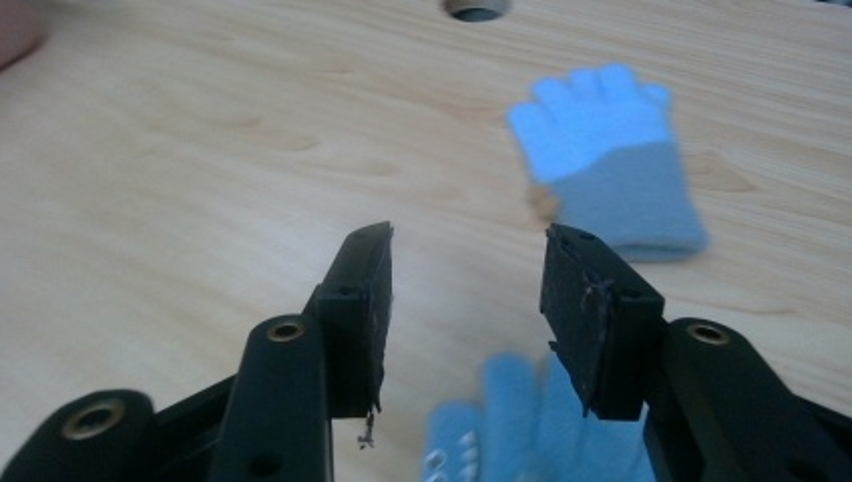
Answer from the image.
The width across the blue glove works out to 7.0 cm.
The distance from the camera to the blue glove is 20.6 cm.
